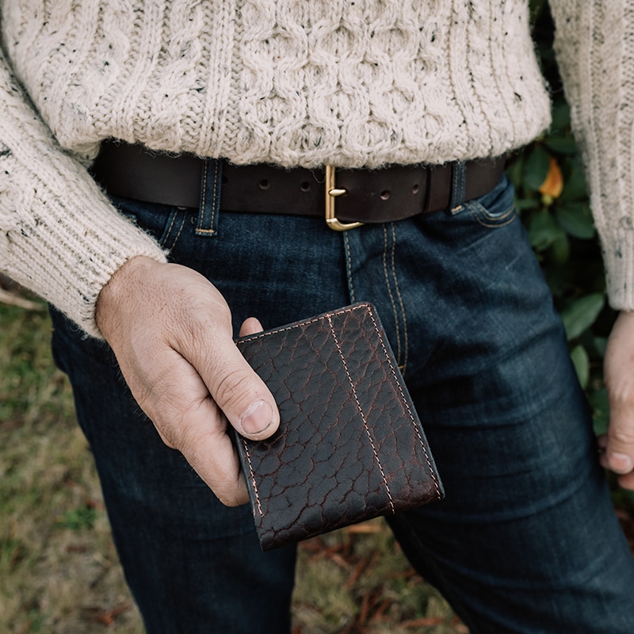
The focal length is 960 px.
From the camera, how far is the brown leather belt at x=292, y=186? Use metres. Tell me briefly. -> The distance from the camera to the brown leather belt at x=292, y=186 is 0.625 m.
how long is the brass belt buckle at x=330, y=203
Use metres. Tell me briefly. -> The longest side of the brass belt buckle at x=330, y=203 is approximately 0.044 m.
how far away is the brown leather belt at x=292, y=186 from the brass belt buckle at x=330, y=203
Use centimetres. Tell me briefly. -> The brass belt buckle at x=330, y=203 and the brown leather belt at x=292, y=186 are 2.8 cm apart.
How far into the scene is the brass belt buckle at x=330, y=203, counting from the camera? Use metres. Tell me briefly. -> The camera sees the brass belt buckle at x=330, y=203 at a depth of 0.626 m.
